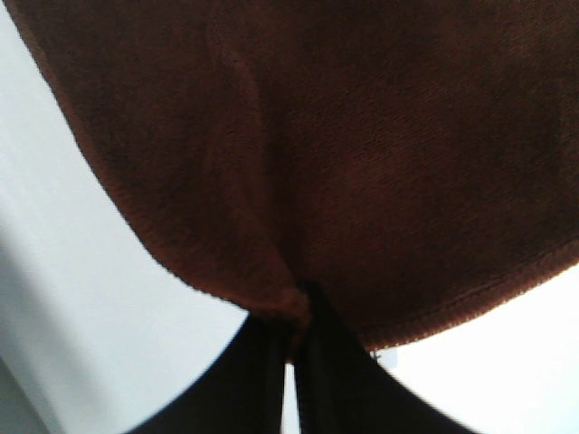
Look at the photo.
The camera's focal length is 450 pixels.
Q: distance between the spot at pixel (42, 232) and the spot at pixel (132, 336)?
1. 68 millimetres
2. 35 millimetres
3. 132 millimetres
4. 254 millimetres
1
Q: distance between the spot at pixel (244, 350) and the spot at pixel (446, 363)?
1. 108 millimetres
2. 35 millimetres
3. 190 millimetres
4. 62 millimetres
3
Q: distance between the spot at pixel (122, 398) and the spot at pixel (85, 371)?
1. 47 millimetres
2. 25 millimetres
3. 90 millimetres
2
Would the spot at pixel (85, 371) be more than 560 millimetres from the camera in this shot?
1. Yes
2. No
2
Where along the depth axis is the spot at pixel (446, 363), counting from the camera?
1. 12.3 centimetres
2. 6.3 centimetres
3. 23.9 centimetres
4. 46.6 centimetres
3
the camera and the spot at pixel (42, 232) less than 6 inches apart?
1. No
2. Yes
1
